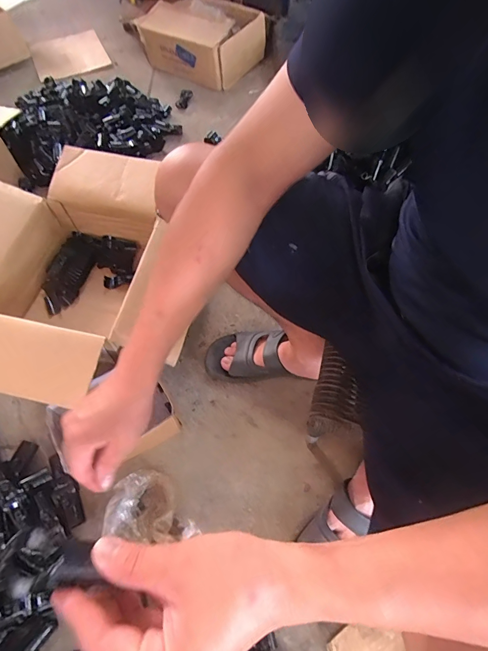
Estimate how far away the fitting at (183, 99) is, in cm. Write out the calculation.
Opposite edges: (189, 89), (179, 109)
True size ≈ 7.6 cm
Size in pixels = √((189 - 179)² + (109 - 89)²) = 22 px
Focal length ≈ 360 px
Depth = focal length × true size / size in pixels = 360 × 7.6 / 22 = 124.4 cm
